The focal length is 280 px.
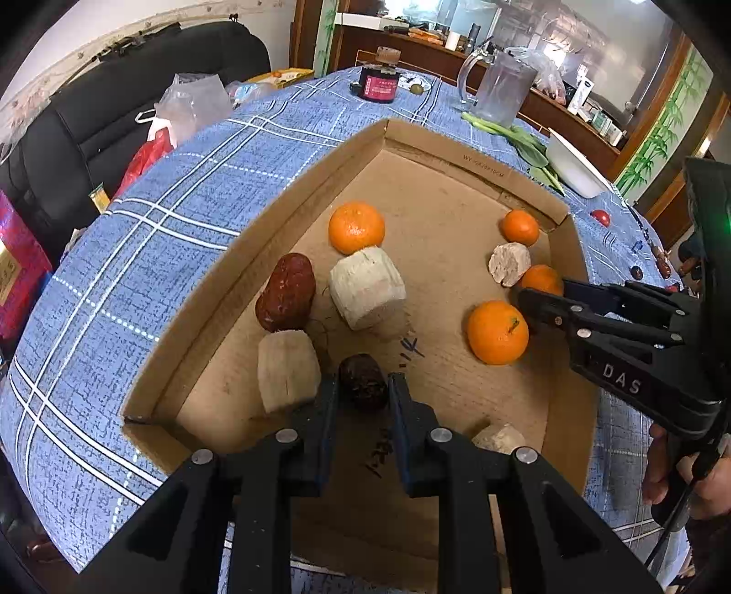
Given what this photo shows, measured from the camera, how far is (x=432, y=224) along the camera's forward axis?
0.202 metres

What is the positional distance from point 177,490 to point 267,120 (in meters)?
0.319

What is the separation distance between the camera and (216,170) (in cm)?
19.4

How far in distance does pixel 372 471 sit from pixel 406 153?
266 millimetres

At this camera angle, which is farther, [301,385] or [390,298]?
[390,298]

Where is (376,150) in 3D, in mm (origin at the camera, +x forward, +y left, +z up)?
(237, -12, 149)

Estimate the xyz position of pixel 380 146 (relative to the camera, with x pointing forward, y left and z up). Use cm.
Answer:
(24.3, -1.6, 15.7)

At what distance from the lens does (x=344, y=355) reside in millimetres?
138

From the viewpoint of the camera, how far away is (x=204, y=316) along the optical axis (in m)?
0.113

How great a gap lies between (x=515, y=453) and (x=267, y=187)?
22.3cm

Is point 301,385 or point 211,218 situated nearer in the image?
point 301,385

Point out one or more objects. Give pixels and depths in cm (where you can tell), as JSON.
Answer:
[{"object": "dark red date", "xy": [364, 380], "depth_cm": 11.8}, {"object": "black sofa", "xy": [136, 92]}, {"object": "cardboard tray", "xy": [438, 146], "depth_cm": 22.7}]

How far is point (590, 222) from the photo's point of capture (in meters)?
0.276

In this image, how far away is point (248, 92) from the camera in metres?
0.653

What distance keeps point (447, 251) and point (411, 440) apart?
0.145m

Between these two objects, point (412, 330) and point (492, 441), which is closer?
point (492, 441)

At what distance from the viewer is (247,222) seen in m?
0.175

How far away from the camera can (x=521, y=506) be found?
49mm
